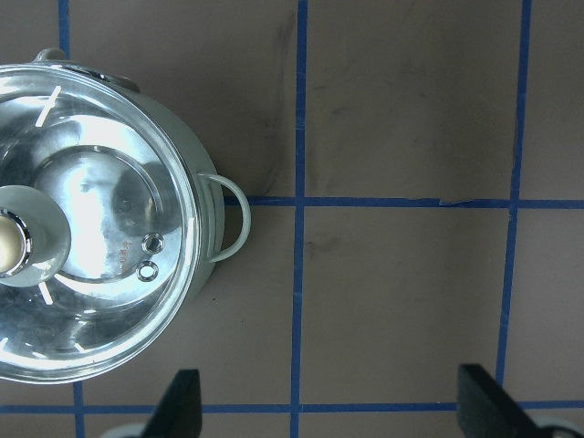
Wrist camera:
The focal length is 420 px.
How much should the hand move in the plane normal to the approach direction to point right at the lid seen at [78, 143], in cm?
left 21.1; up 10.6
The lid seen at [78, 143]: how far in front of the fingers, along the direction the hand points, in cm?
23.8
